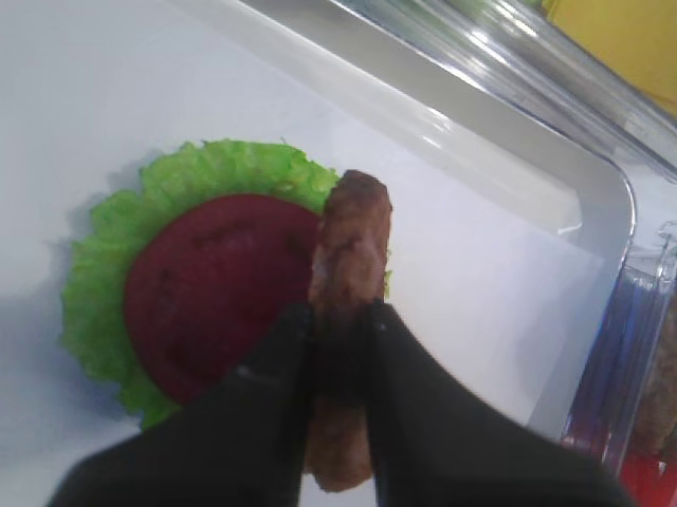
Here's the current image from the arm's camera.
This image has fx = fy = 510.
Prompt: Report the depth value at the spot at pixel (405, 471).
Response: Approximately 6.2 cm.

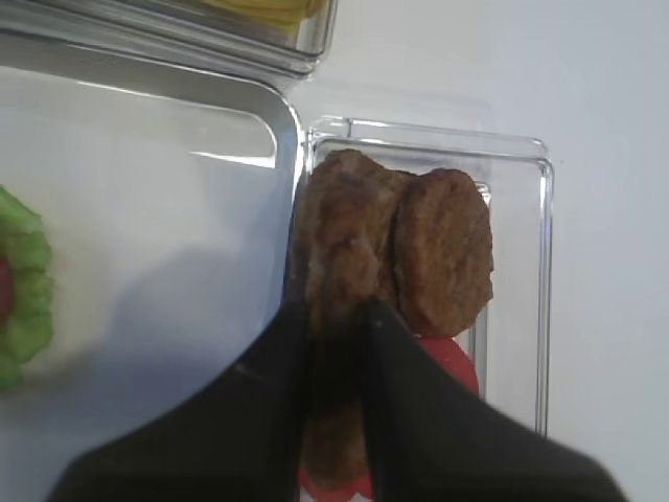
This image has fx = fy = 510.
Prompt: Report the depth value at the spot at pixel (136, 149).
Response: Approximately 26.7 cm.

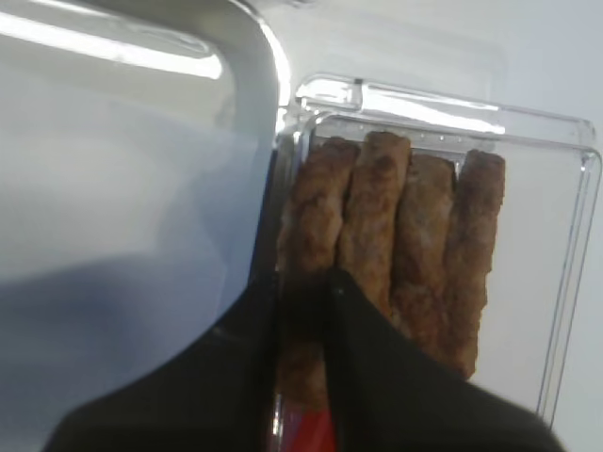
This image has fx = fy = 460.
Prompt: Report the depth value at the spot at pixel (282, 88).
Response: Approximately 16.4 cm.

